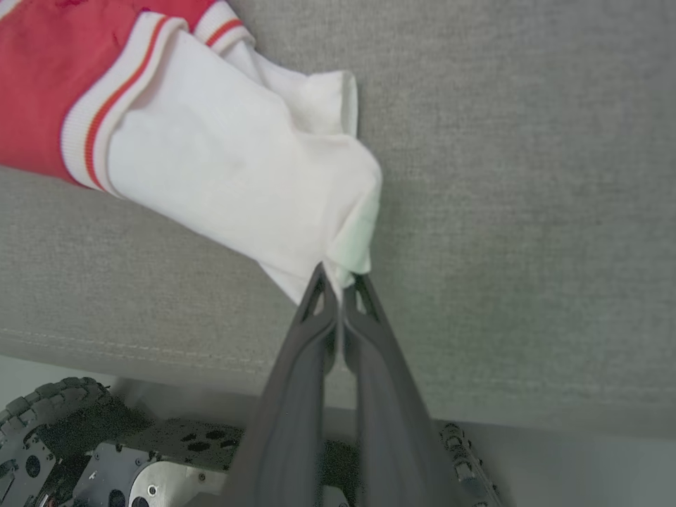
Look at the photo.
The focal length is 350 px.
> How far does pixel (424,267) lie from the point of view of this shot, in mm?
around 117 millimetres
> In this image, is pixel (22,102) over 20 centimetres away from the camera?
no
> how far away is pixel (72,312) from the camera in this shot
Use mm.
around 157 millimetres
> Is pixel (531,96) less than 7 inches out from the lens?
yes
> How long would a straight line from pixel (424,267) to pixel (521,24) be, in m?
around 0.083 metres
